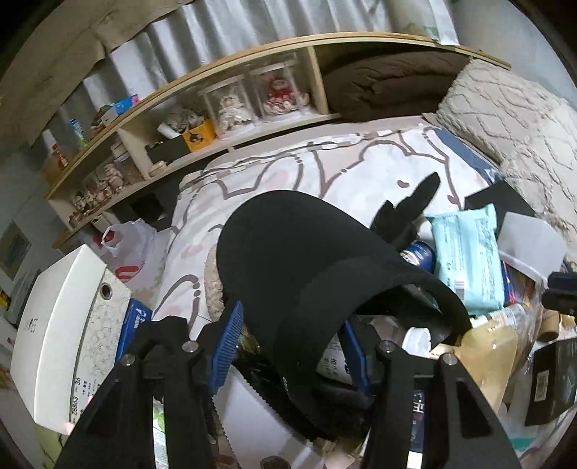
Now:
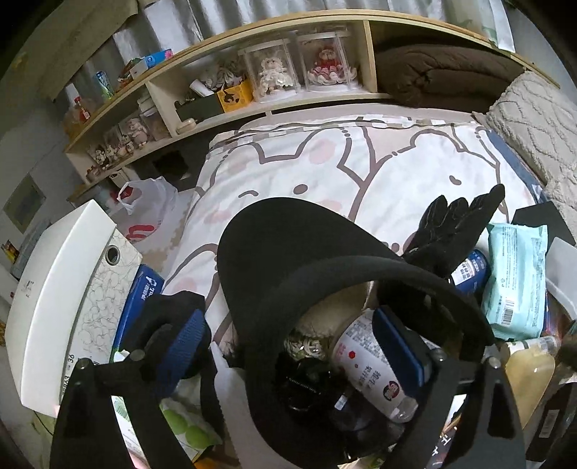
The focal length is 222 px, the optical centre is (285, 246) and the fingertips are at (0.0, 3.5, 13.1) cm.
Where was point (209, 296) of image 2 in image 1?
[192, 318]
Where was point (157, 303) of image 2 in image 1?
[148, 328]
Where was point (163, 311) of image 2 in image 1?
[153, 334]
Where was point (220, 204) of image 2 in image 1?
[193, 240]
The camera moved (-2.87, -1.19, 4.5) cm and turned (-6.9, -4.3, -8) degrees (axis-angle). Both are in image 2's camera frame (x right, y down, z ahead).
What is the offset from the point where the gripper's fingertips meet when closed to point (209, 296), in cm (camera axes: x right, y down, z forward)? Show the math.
In image 1: (192, 318)
Lens distortion: too large to triangulate
Estimated depth ~ 25.9 cm
Right of the camera ~ -9.4 cm
Down from the camera ~ 6.2 cm
From the fingertips = (right, down, depth) - fingertips = (-9.4, 6.2, 25.9) - (0.0, 3.5, 13.1) = (-9.4, 2.7, 12.8) cm
Would the fingertips close on that exact spot? no
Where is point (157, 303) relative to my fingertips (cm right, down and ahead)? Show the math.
In image 1: (148, 328)
Lens distortion: too large to triangulate
Estimated depth ~ 22.2 cm
Right of the camera ~ -15.1 cm
Down from the camera ~ 6.7 cm
From the fingertips = (right, down, depth) - fingertips = (-15.1, 6.7, 22.2) - (0.0, 3.5, 13.1) = (-15.1, 3.2, 9.1) cm
Would the fingertips close on that exact spot? no
